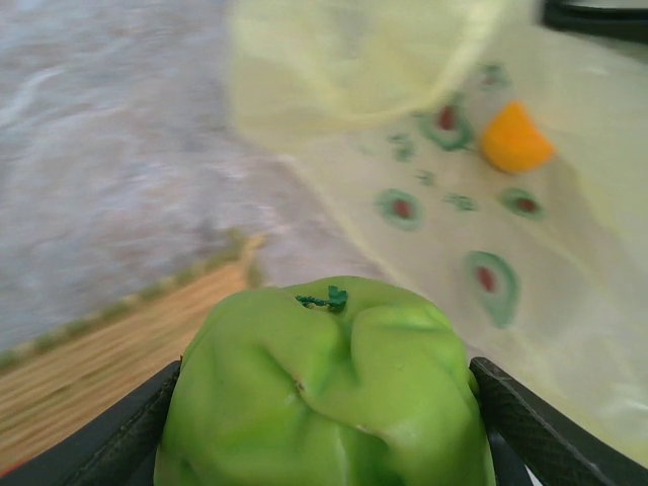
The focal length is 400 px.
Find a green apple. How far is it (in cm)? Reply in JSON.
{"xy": [326, 390], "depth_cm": 7.1}
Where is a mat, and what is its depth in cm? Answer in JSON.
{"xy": [91, 385], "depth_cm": 18.9}
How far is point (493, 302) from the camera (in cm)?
29.8
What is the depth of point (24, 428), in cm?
17.3
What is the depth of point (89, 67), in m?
0.285
